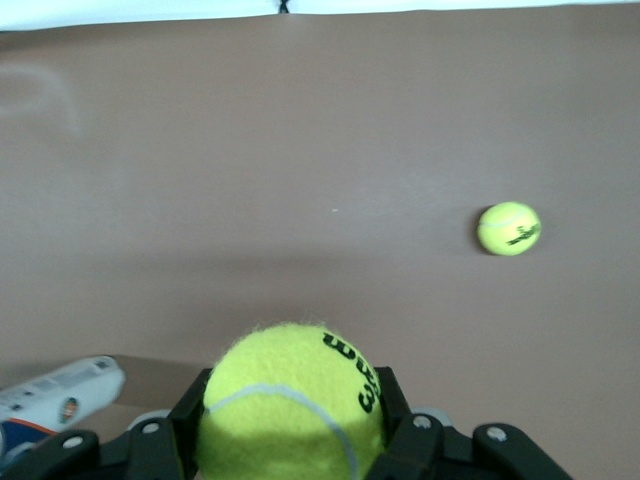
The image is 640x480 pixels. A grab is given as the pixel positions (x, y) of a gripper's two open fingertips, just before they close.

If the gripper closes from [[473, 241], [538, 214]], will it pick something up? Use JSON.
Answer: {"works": true}

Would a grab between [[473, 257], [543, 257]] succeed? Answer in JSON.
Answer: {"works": false, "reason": "slips"}

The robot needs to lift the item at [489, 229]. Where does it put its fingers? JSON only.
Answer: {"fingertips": [[505, 195], [507, 262]]}

